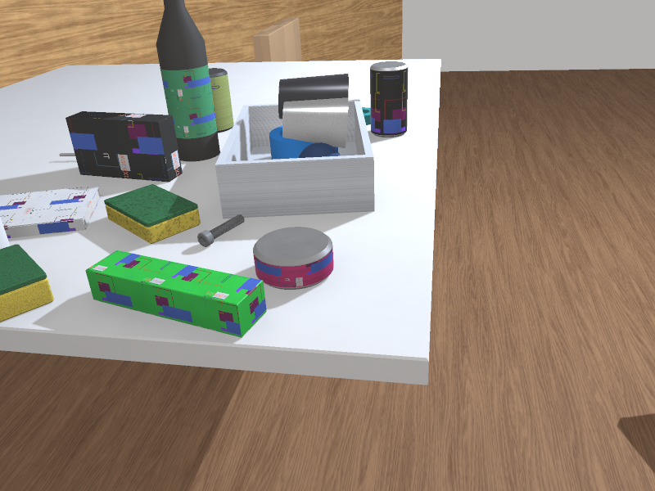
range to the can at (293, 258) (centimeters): 59
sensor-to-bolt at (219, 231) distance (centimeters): 71
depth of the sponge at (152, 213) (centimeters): 72
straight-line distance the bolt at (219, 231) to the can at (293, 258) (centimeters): 16
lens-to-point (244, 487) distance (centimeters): 125
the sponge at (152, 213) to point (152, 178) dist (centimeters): 20
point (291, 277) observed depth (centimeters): 59
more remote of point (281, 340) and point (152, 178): point (152, 178)
